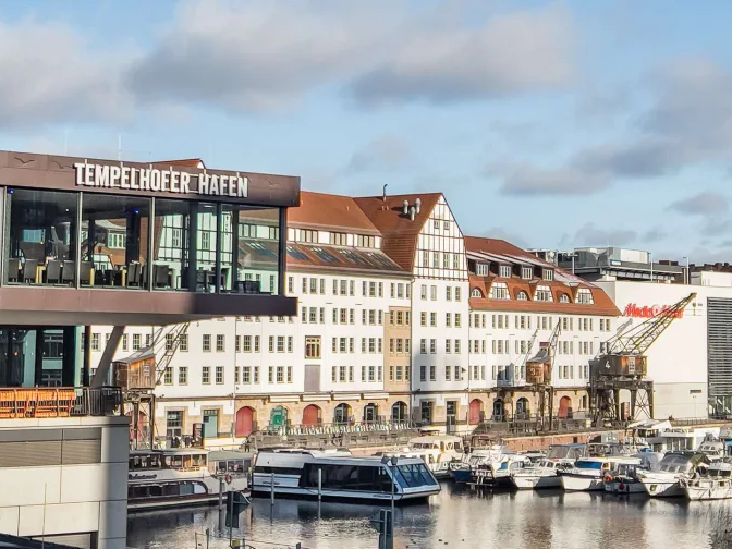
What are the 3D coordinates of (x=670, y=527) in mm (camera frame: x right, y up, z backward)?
(15775, -13125, -72591)

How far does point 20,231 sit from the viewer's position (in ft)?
128

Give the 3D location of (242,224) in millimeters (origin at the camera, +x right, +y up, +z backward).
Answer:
(-3790, 1520, -43256)

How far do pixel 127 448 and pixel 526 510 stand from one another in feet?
134

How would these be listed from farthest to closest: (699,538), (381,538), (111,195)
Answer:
(699,538) → (111,195) → (381,538)

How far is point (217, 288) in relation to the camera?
139 feet

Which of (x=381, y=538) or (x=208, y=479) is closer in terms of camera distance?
(x=381, y=538)

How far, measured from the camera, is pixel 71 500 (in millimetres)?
40205

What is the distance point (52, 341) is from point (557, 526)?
34.6m

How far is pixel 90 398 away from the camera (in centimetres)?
4113

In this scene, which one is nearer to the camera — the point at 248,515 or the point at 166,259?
the point at 166,259

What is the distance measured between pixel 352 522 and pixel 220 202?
32.9 meters

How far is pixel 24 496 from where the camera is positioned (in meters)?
39.5

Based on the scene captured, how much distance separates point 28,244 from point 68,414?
5.12 metres

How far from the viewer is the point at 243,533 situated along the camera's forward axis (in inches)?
2545

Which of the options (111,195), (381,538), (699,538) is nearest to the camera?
(381,538)

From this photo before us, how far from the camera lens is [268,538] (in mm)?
64433

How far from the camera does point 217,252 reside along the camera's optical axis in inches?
1673

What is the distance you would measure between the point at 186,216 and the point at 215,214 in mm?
883

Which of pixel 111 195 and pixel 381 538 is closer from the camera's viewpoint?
pixel 381 538

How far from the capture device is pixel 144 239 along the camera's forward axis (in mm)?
41224

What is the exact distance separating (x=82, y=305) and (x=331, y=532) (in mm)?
31071

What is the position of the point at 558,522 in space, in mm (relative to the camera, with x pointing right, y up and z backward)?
(10056, -12964, -73411)
